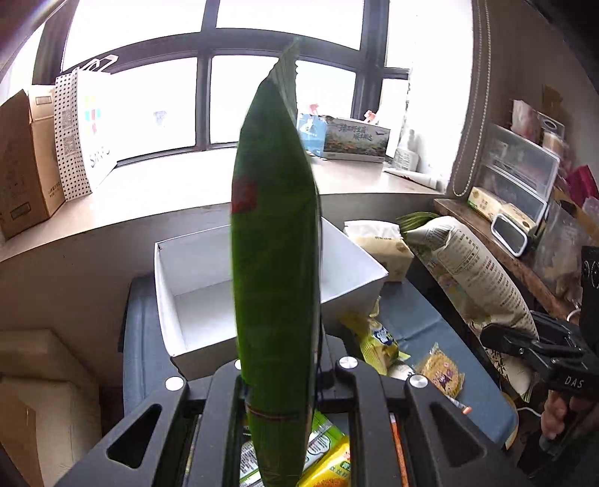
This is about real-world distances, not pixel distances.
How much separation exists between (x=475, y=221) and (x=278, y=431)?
2.457 feet

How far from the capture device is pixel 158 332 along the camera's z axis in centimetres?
31.6

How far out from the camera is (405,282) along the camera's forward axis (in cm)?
47.1

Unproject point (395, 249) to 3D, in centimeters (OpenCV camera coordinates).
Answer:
(19.7, -2.1, 42.4)

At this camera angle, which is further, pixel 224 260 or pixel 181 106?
pixel 181 106

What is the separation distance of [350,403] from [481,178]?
97.8 cm

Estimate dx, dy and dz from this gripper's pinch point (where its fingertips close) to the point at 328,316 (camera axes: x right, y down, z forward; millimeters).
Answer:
(41, 34, 144)

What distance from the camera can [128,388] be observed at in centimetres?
22.8

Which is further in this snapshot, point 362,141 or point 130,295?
point 362,141

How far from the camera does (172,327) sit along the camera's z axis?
24.7 cm

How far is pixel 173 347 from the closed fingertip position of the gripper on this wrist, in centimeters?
15.9

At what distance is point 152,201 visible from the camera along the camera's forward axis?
1.313ft

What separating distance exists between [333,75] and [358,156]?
451 millimetres

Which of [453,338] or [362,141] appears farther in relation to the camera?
[362,141]

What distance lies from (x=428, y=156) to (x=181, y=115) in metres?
0.947

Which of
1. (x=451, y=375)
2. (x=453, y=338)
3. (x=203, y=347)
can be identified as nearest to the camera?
(x=203, y=347)

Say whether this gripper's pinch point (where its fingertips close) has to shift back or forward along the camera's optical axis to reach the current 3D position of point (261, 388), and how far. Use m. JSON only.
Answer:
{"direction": "back", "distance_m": 0.072}

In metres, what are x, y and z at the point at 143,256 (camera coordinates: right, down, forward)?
(-0.305, -0.007, 0.389)

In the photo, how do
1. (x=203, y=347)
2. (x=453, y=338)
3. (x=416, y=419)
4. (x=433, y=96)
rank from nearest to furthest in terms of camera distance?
(x=416, y=419) → (x=203, y=347) → (x=453, y=338) → (x=433, y=96)

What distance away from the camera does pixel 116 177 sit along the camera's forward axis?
1.791 feet

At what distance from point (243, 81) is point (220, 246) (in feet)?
2.508

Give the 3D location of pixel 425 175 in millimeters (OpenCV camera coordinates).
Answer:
(450, -292, 664)

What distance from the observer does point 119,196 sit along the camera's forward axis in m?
0.425

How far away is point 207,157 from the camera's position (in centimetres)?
68.9

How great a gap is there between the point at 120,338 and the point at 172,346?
0.464m

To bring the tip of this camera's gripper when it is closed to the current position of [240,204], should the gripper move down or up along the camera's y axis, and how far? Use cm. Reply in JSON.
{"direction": "up", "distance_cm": 4.7}

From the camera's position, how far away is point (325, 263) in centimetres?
42.7
